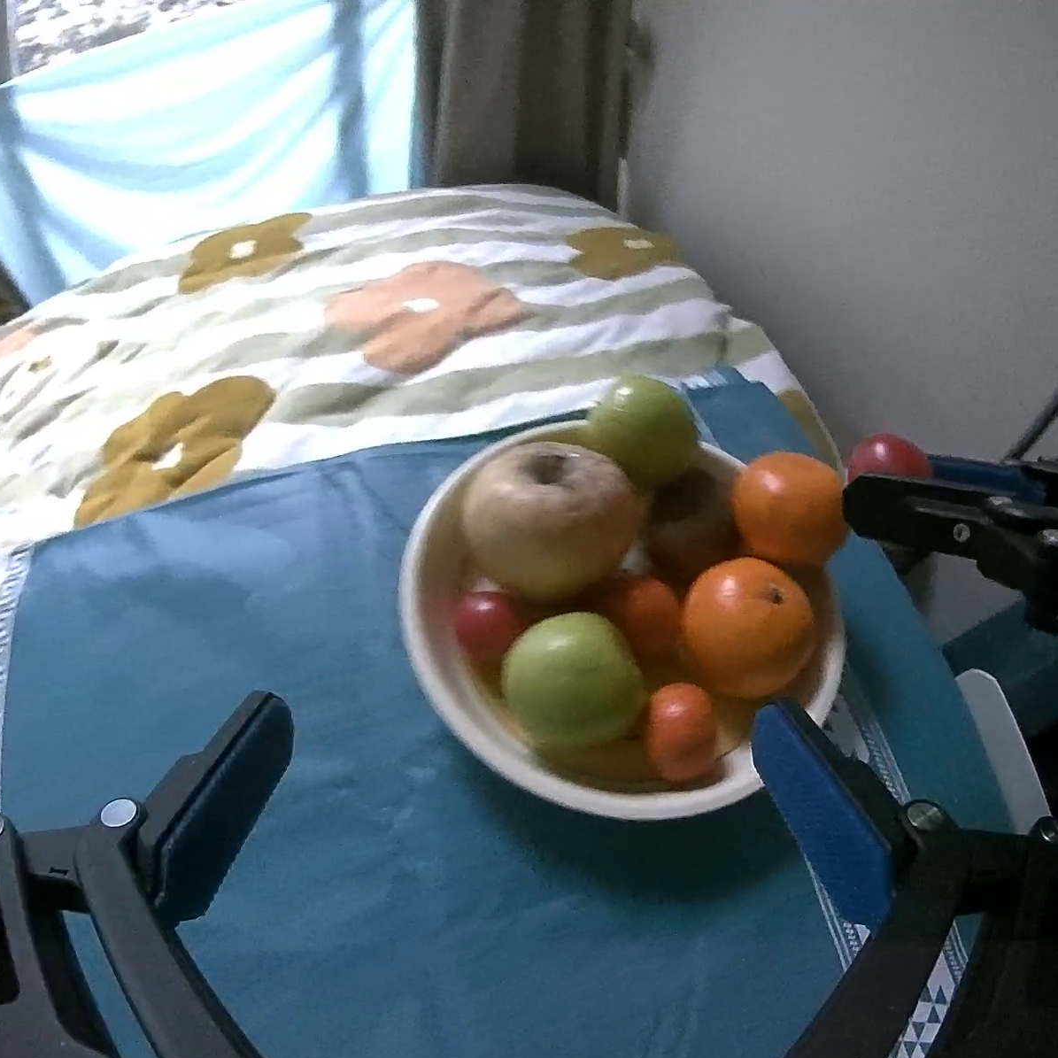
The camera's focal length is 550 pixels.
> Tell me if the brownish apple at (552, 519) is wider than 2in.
Yep.
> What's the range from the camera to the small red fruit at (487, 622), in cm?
Looks like 21.0cm.
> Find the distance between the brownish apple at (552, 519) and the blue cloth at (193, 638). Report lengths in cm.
Approximately 18.3cm.
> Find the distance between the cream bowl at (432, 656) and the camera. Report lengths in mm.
Close to 201mm.
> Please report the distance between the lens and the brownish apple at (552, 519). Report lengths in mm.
Depth: 201mm.
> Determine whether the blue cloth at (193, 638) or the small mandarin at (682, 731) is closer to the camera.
Should be the small mandarin.
